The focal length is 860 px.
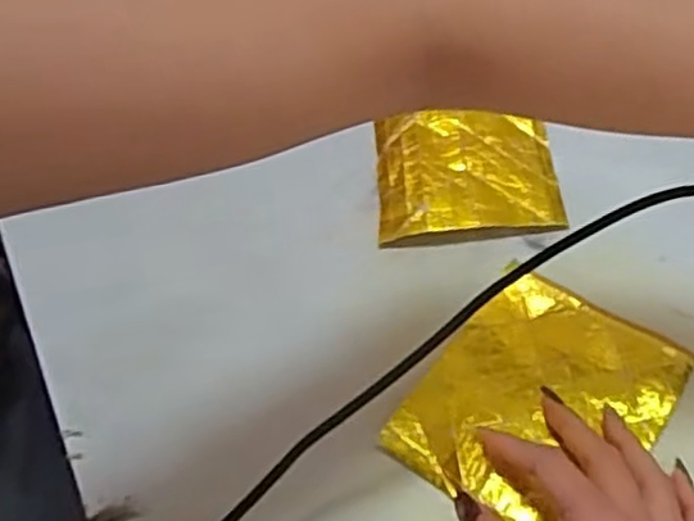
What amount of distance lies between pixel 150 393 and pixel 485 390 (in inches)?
6.87

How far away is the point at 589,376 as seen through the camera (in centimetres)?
43.7

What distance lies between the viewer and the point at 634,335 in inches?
17.32

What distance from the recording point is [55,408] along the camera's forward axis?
46.5 centimetres

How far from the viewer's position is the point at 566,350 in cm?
44.5

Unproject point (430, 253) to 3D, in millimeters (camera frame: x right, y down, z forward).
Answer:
(49, -4, 492)

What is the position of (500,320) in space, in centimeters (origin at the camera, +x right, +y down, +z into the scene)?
(8.3, 3.2, 45.8)

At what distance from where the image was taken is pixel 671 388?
1.387 feet

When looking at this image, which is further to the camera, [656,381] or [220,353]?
[220,353]

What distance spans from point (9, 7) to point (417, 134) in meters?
0.327

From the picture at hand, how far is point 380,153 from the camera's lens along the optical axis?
53.9cm

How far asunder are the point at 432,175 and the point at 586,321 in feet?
0.428

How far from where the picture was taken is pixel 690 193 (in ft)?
1.167

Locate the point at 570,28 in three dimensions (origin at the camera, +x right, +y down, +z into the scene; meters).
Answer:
(0.077, -0.080, 0.283)

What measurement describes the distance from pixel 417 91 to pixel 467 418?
0.636 feet

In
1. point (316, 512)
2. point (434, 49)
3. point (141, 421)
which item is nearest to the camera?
point (434, 49)

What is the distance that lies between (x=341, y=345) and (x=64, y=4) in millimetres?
269

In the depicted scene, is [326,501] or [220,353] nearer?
[326,501]

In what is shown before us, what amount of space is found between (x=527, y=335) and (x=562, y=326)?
19 mm

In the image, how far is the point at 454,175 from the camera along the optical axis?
513 mm

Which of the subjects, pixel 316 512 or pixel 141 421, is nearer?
pixel 316 512

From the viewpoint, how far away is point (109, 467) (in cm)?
44.7

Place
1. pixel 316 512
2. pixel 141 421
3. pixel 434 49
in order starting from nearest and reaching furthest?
1. pixel 434 49
2. pixel 316 512
3. pixel 141 421
